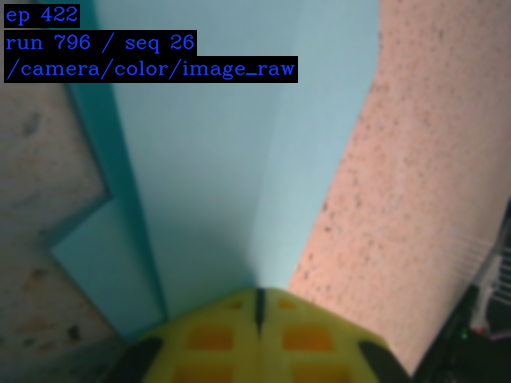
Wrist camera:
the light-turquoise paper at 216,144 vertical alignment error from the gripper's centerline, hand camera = up 5 cm
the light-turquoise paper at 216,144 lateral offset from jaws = left 1 cm
